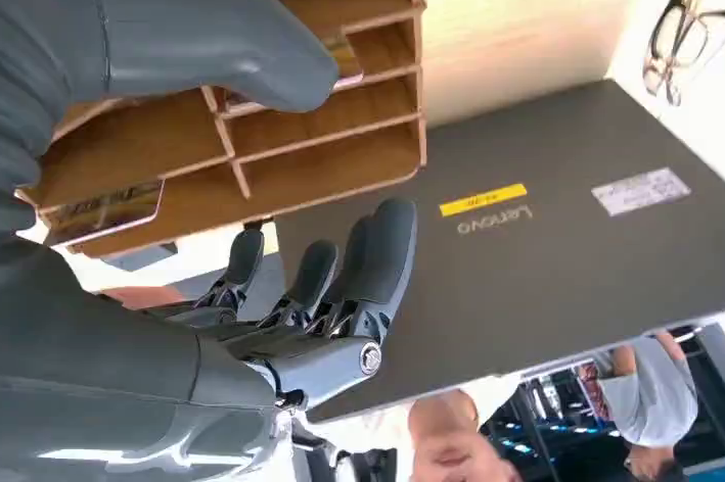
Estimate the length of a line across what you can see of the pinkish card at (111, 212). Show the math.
Real size ≈ 5.3 cm
Edge pixels: (48, 231), (158, 198)
Size in the image = sqrt((158 - 48)^2 + (231 - 198)^2) = 115 px
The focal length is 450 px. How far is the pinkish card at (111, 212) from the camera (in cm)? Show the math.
Distance = focal length * real size / size in the image = 450 * 5.3 / 115 = 20.7 cm
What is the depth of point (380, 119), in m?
0.223
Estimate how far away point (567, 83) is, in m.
0.428
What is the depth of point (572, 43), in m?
0.386
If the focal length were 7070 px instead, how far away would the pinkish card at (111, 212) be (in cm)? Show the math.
Distance = focal length * real size / size in the image = 7070 * 5.3 / 115 = 325.8 cm
